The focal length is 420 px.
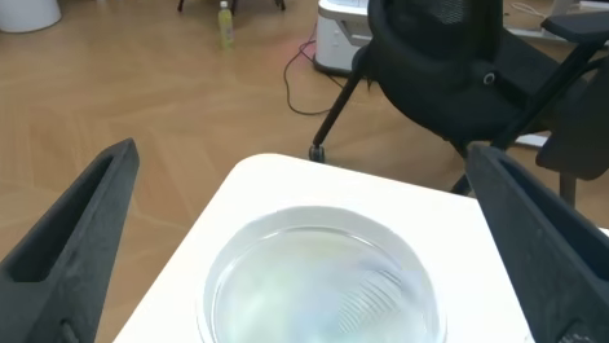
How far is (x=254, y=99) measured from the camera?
1.679 meters

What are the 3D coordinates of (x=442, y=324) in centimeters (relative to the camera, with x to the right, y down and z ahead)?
(3.9, 4.3, 12.1)

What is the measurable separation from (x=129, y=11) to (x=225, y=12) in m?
0.822

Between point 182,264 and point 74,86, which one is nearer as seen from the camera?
point 182,264

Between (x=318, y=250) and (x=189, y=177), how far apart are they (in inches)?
48.54

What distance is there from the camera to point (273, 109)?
163.4 cm

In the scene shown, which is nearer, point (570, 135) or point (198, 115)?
point (570, 135)

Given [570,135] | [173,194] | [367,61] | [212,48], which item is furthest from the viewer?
[212,48]

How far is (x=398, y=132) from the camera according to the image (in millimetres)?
1534

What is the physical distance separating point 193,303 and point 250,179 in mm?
102

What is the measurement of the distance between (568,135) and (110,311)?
1.029 m

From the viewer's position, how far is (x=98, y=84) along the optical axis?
5.708 feet

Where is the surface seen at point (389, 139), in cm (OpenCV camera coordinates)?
(29.7, -11.4, 150.6)

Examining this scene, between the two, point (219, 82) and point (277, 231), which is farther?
point (219, 82)

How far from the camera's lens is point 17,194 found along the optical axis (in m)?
1.243

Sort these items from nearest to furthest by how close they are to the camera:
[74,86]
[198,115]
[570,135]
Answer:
[570,135] → [198,115] → [74,86]

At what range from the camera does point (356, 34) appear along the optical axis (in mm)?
1708

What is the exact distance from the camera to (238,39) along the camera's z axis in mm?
2086

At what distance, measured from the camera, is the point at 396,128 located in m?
1.554

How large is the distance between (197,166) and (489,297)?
4.046 feet

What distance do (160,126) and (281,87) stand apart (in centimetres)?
52.6

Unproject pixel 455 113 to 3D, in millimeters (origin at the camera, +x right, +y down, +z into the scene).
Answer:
(284, -110, 816)

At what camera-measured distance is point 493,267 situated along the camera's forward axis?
0.244m
